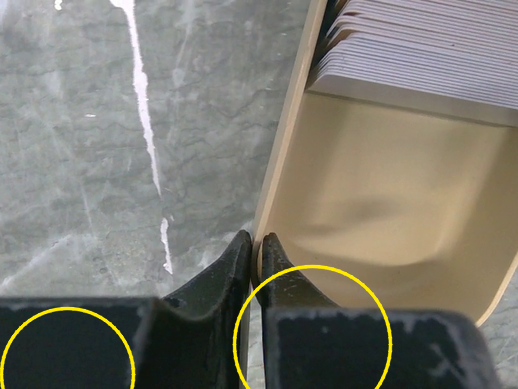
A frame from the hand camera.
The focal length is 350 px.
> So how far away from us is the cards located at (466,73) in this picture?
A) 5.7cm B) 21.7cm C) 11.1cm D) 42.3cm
C)
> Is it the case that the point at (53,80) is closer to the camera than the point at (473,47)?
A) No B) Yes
A)
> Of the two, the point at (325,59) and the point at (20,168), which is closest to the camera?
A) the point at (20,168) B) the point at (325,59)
B)
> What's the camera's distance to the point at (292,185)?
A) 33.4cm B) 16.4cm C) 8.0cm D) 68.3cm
B)
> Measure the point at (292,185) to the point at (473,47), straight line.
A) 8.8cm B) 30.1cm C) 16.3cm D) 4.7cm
A)
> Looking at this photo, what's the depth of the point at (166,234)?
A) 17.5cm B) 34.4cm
A)
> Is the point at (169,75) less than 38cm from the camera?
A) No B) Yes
B)
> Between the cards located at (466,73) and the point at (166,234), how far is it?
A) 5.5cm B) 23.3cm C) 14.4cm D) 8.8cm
C)
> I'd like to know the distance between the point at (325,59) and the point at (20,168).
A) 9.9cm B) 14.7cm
B)
